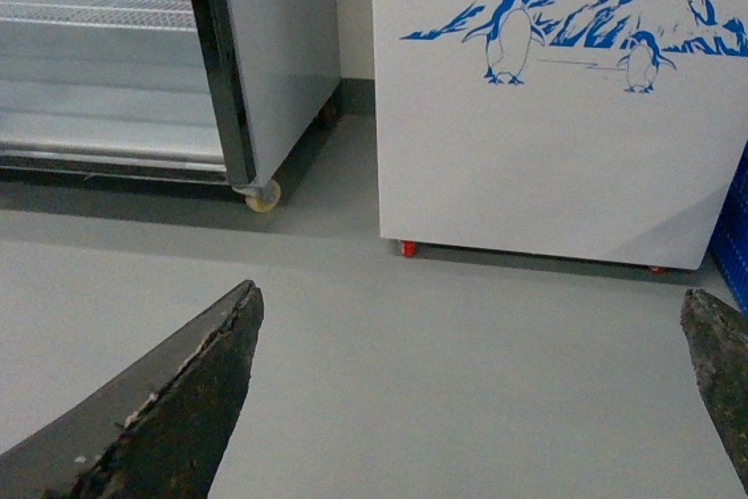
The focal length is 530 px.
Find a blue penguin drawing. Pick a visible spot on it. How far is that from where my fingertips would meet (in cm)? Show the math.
Where the fingertips would meet: at (470, 305), depth ~ 10.2 cm
Blue penguin drawing: at (643, 60), depth ~ 67.9 cm
Forward = object depth - fingertip depth = 67.9 - 10.2 = 57.7 cm
Right of the fingertips ~ 27.5 cm
Down from the fingertips ~ -19.3 cm
Distance = sqrt(forward**2 + right**2 + down**2) = sqrt(57.7**2 + 27.5**2 + (-19.3)**2) = 66.8 cm
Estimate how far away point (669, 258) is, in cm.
83.4
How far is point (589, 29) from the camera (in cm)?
66.9
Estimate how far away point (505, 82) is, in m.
0.725
